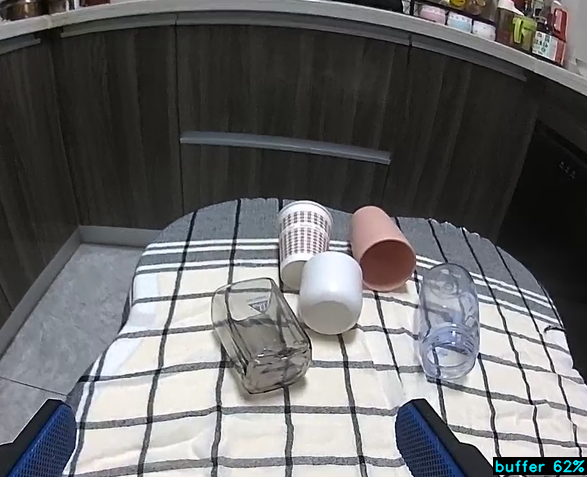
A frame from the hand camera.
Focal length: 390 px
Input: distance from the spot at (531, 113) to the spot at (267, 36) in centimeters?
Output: About 75.0 cm, straight-line.
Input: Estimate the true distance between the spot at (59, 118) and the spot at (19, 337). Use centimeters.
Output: The distance is about 66.6 cm.
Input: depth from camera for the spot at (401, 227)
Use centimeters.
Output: Close to 60.5 cm.
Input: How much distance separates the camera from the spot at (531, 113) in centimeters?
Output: About 92.4 cm from the camera.
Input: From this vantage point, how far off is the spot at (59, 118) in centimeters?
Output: 98.2 cm or so.
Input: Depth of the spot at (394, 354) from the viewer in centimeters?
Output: 38.6 cm or so.
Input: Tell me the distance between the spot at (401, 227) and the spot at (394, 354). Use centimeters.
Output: Estimated: 26.7 cm.
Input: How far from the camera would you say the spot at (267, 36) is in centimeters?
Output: About 88.9 cm.
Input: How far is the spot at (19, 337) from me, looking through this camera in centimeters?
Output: Roughly 87.2 cm from the viewpoint.
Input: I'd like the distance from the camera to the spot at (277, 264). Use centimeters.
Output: Maybe 48.9 cm.
